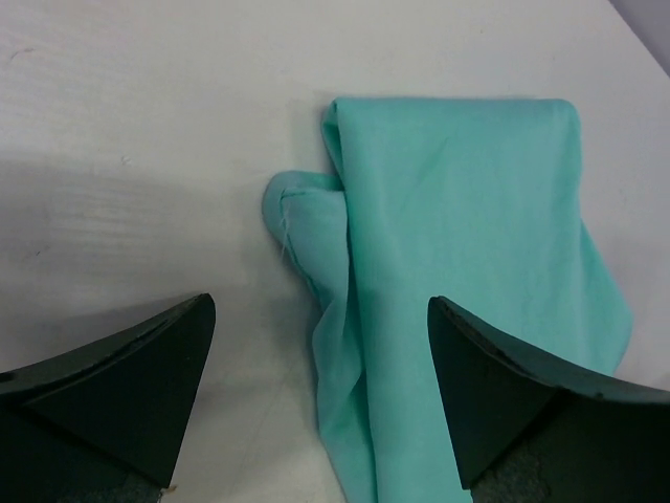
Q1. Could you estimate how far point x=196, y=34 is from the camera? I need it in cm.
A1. 14.6

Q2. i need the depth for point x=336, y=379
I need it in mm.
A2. 175

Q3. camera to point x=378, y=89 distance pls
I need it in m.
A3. 0.202

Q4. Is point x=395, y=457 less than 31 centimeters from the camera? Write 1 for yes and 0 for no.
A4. 1

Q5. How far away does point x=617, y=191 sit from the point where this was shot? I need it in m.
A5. 0.407

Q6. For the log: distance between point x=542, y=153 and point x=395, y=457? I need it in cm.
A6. 20.7

